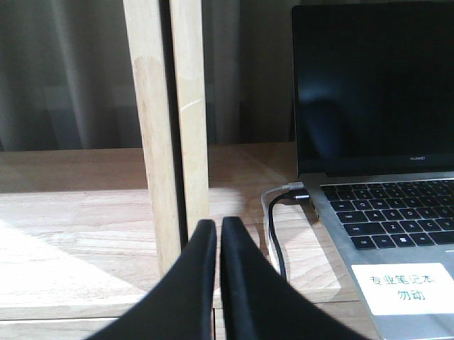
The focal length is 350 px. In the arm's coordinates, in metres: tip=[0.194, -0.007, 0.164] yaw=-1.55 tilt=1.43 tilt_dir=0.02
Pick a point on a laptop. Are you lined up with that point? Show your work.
Laptop: pixel (374, 63)
Where the gripper would land, going straight down: below the image
Error right in the image ≈ 0.199 m
Error up in the image ≈ 0.351 m
Image right, in the arm's axes = (cos(yaw), sin(yaw)) = (cos(-1.55), sin(-1.55)) = (0.021, -1.000)
Image up, in the arm's axes = (-sin(yaw), cos(yaw)) = (1.000, 0.021)
Move = error right × image right + error up × image up = 0.199 × (0.021, -1.000) + 0.351 × (1.000, 0.021) = (0.355, -0.192) m
Goal = tip + move = (0.194, -0.007) + (0.355, -0.192) = (0.549, -0.199) m
Distance to move = √(0.355² + (-0.192)²) = 0.404 m
Lined up (within 0.02 m)? 0.404 ≥ 0.02, so no
